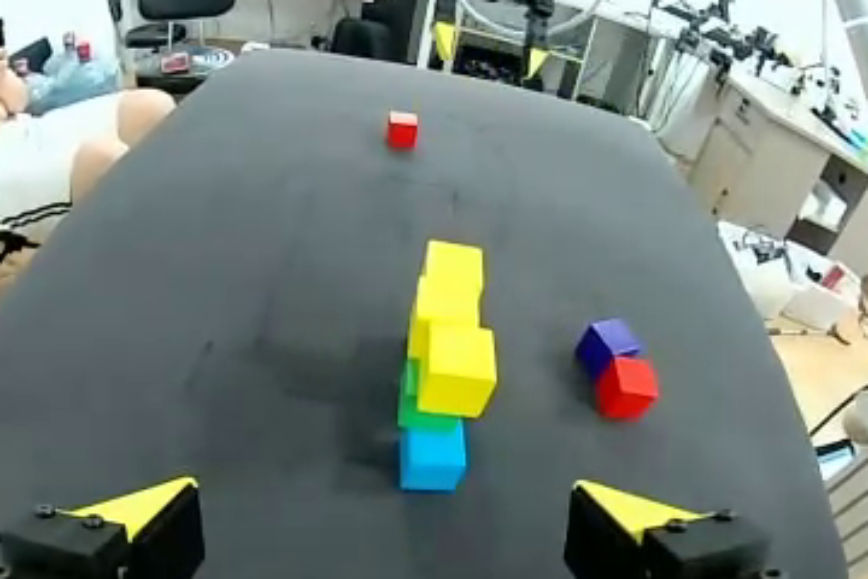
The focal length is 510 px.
To retreat from the purple cube near <608, 338>, should a gripper at the image's centre head left or right in the picture? Answer: left
If the yellow cube near <459, 382> were shoved straight away from the purple cube near <608, 338>, which way would it slide in the camera's view, left or right? Answer: left
In a left-right flipped copy of this picture, which side would the red cube near <630, 387> be on relative to the blue cube near <432, 449>, left or right? Answer: left
If a robot sorting these two by position mixed up its rule and ordered them left-to-right instead of right-to-left, which comes first, the red cube near <630, 387> or the blue cube near <432, 449>? Answer: the blue cube
